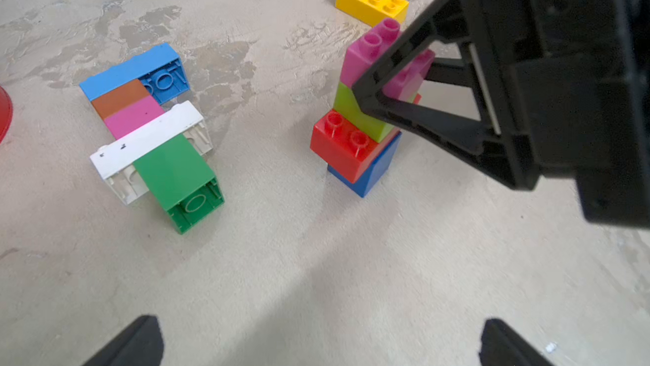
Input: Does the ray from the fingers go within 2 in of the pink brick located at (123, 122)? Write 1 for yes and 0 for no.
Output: 0
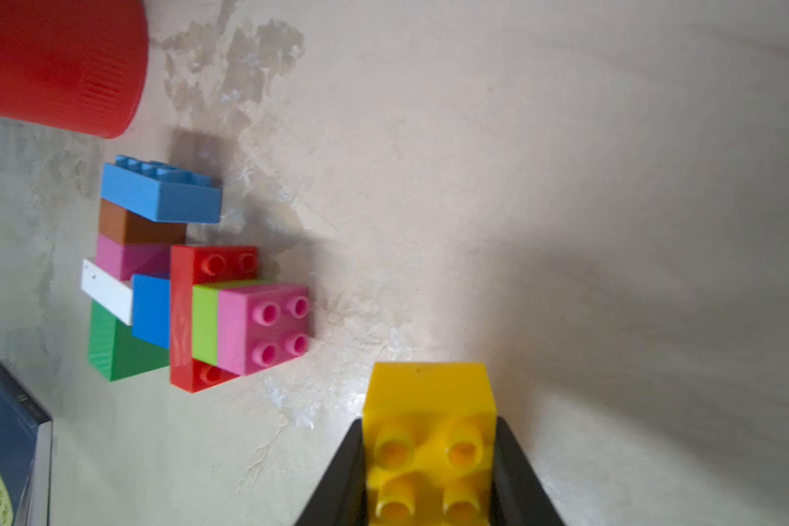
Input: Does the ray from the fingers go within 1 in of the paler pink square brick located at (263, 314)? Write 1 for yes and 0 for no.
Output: 0
